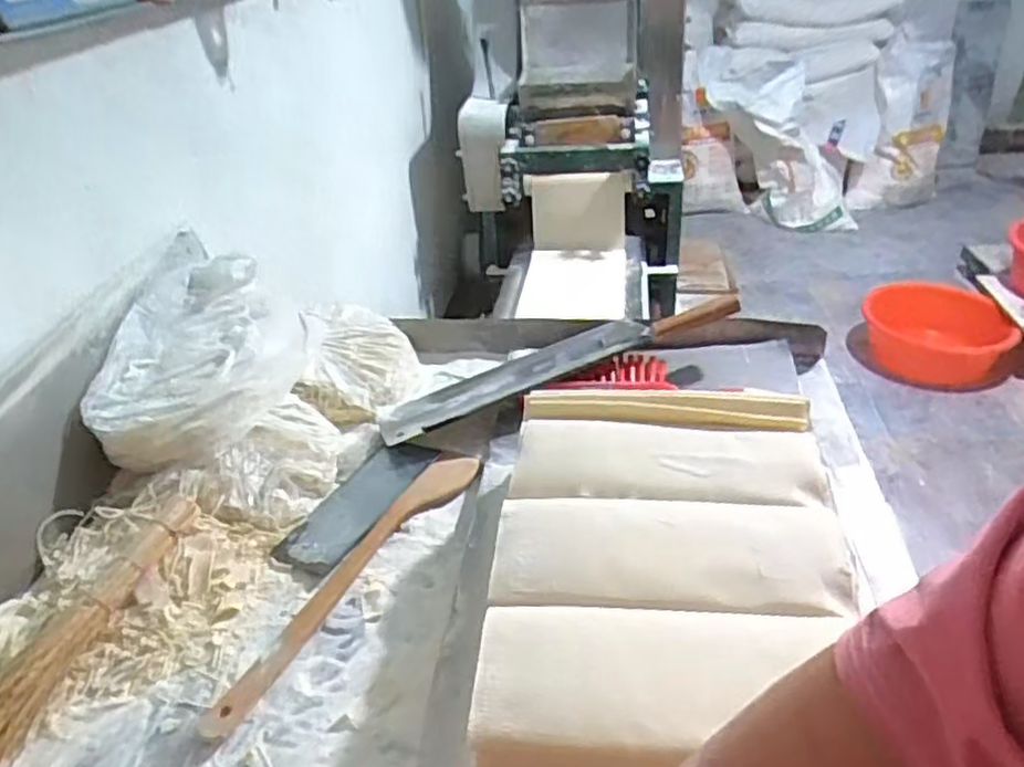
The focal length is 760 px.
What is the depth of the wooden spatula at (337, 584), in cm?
71.1
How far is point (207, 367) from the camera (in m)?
0.81
